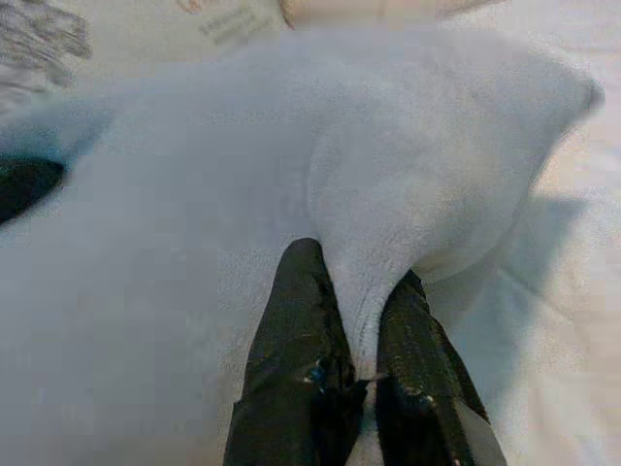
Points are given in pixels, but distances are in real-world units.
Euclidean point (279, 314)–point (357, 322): 13 mm.
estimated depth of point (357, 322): 65 mm.
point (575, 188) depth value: 332 mm.
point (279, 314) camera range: 67 mm.
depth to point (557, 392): 218 mm.
